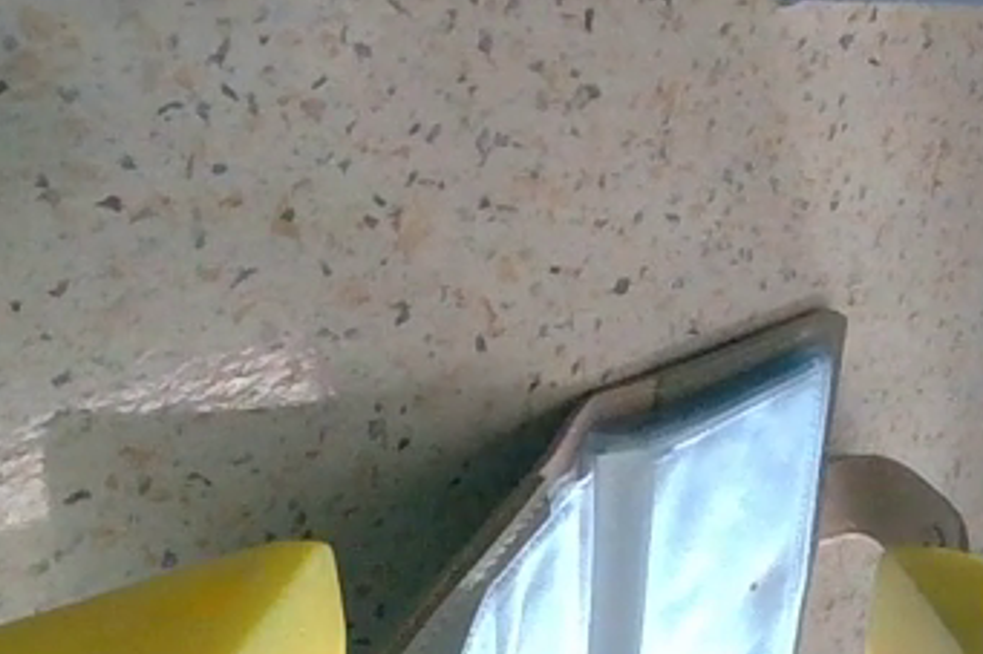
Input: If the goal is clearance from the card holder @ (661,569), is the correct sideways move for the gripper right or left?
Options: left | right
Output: left
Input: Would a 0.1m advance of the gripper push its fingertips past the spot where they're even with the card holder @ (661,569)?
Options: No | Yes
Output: Yes
